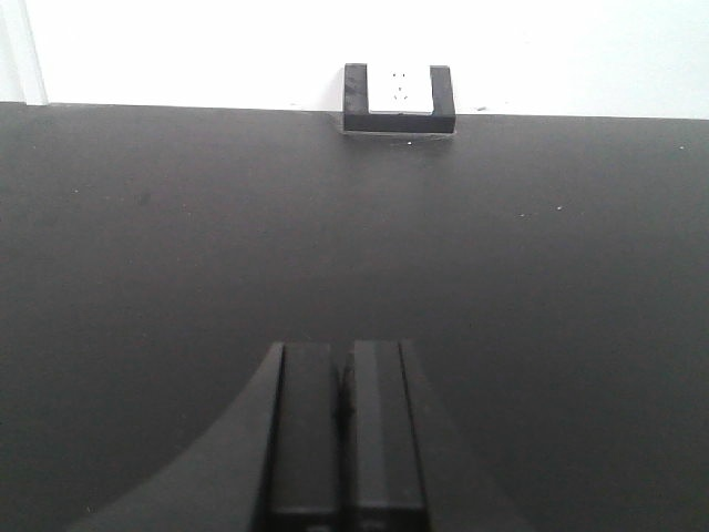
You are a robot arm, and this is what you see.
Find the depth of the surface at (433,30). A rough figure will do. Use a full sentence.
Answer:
In camera coordinates, the surface at (433,30) has a depth of 74 centimeters.
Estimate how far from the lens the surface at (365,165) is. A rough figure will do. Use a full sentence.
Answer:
The picture puts the surface at (365,165) at a depth of 60 centimeters.
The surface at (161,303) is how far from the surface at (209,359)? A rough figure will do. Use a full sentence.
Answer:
As the crow flies, the surface at (209,359) to the surface at (161,303) is 7 centimeters.
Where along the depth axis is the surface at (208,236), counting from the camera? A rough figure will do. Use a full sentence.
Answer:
Along the camera's viewing axis, the surface at (208,236) is 46 centimeters out.
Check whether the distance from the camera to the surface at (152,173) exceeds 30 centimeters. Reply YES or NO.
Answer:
YES
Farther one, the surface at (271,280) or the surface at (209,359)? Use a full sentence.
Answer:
Of the surface at (271,280) and the surface at (209,359), the one sitting further away is the surface at (271,280).
